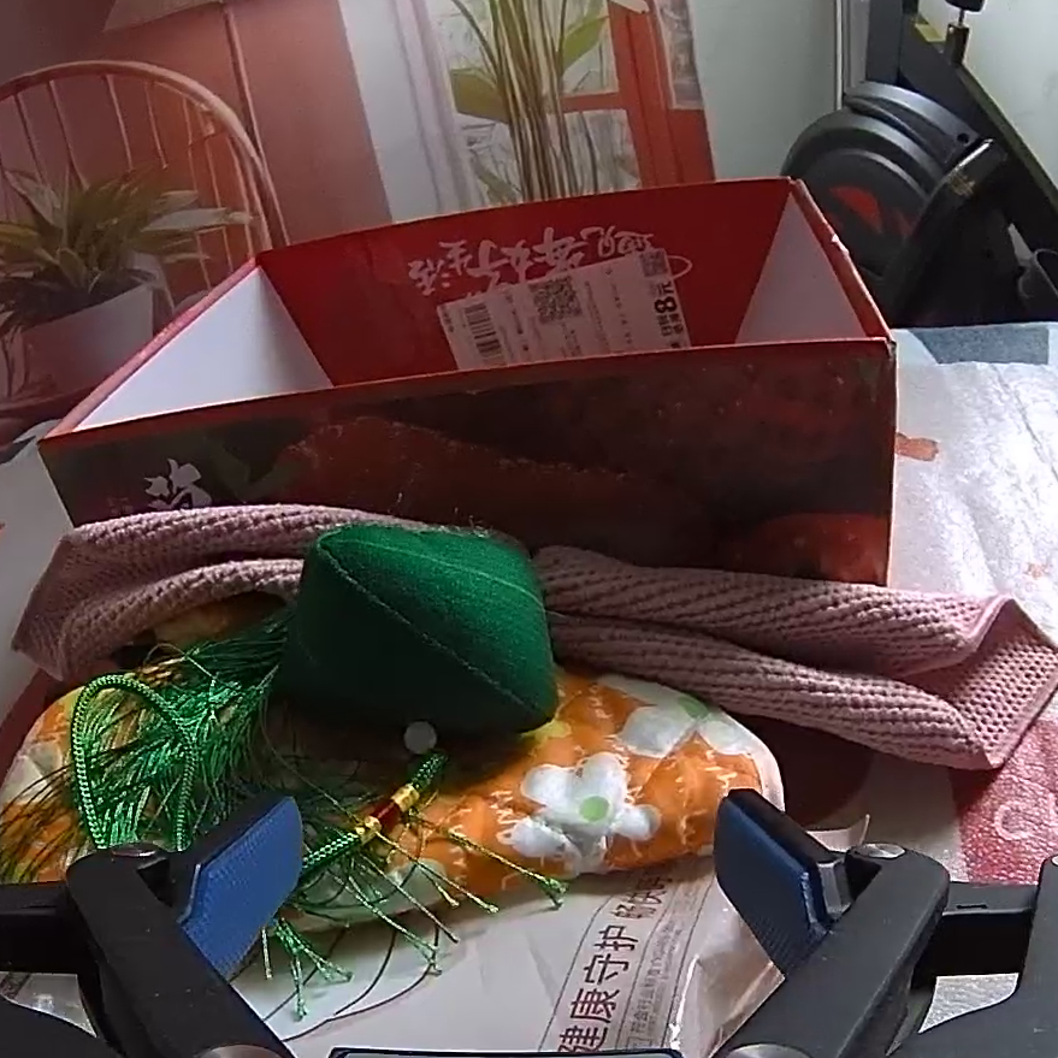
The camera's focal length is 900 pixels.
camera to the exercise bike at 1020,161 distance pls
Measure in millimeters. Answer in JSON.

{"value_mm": 799}

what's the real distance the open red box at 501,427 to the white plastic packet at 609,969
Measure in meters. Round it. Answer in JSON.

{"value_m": 0.16}

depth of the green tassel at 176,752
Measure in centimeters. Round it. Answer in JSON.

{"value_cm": 22}

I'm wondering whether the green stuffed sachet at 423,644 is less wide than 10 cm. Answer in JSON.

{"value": true}

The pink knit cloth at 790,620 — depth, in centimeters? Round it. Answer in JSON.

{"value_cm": 26}

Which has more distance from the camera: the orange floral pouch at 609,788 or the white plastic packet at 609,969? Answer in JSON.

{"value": "orange floral pouch"}

